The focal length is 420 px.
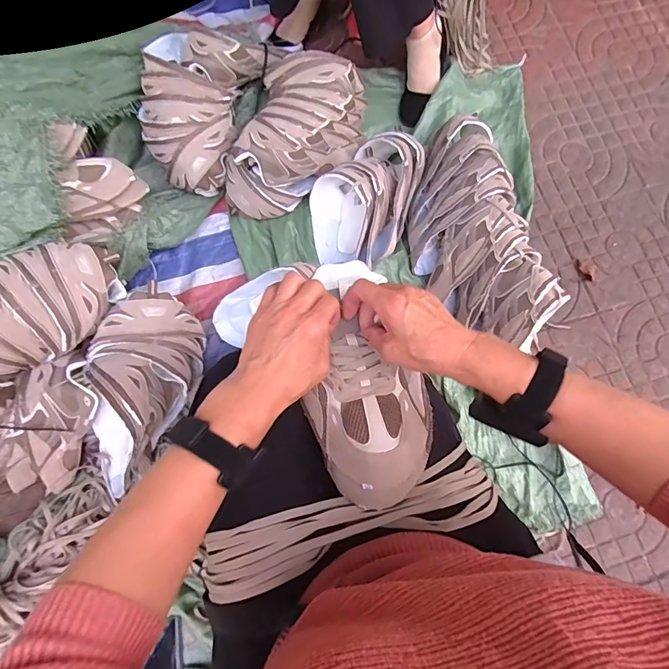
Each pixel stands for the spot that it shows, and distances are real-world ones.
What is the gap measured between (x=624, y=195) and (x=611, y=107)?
232 mm

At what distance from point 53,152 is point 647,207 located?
119.0 centimetres

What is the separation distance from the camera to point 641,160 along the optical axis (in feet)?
3.222

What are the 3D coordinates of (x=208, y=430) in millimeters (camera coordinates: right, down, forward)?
(-96, 73, 319)

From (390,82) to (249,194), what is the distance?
1.470ft

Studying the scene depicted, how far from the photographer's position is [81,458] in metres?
0.764

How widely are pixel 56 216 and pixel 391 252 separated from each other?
0.578m

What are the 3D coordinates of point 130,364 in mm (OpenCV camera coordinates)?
(-321, 47, 657)

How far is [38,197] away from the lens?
0.619 m

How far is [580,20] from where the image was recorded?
1047 mm

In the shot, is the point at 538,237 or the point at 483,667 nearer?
the point at 483,667

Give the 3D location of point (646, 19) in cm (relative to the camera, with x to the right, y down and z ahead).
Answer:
(78.3, -79.1, 104.8)

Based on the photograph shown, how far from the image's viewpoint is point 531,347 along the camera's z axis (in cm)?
87.1

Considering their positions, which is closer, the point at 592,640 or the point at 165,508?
the point at 592,640

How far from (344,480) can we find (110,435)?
0.548 m

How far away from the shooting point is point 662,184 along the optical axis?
0.975 meters

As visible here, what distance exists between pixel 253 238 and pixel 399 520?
2.127 ft

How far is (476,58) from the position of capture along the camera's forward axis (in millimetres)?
965

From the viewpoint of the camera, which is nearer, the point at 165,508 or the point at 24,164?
the point at 165,508

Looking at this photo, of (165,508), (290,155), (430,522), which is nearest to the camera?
(165,508)

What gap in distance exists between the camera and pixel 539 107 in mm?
1001

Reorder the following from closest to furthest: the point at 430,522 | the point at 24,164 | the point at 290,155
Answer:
the point at 430,522, the point at 24,164, the point at 290,155

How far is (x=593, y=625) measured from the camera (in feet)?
0.653
